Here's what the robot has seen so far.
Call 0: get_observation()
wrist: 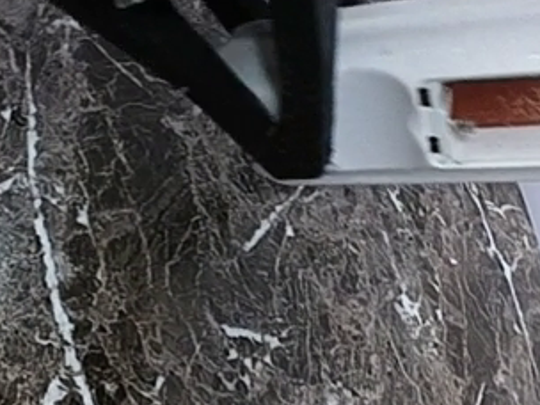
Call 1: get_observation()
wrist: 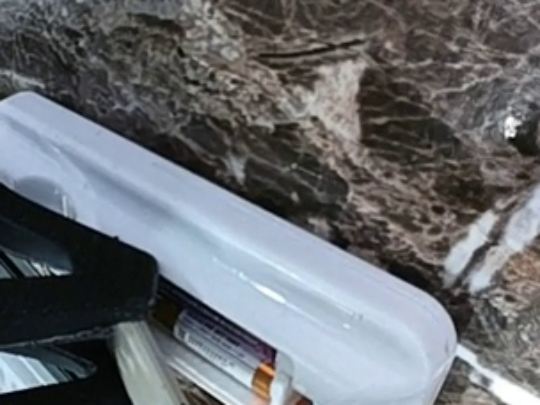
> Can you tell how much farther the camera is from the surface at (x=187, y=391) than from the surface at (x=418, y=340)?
78 millimetres.
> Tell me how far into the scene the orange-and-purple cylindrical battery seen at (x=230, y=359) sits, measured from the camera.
122 millimetres.
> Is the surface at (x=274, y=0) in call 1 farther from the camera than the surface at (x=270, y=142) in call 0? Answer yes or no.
No.
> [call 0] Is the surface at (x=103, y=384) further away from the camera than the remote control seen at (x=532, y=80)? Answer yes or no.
Yes.
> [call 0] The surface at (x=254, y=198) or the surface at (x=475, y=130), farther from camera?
The surface at (x=254, y=198).
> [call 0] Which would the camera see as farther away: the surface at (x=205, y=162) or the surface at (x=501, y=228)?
The surface at (x=501, y=228).
